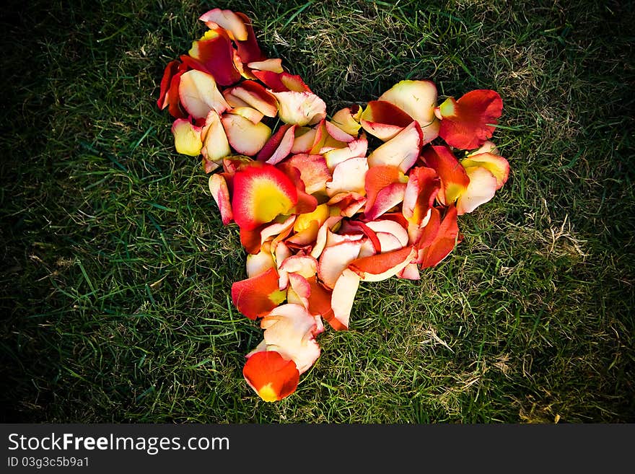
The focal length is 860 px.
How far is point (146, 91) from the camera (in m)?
0.689
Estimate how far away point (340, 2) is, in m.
0.692
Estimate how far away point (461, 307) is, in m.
0.694
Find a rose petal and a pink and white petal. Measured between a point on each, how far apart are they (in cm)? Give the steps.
Rose petal: at (261, 195), depth ≈ 62.6 cm
Pink and white petal: at (292, 334), depth ≈ 64.3 cm
Difference across the image ≈ 10.5 cm
Depth difference = 64.3 - 62.6 = 1.7 cm
Distance = √(difference across the image² + depth difference²) = √(10.5² + 1.7²) = 10.6 cm
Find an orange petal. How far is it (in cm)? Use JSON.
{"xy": [470, 118], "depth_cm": 66.0}
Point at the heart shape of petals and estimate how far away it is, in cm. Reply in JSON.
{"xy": [324, 184], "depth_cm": 64.1}
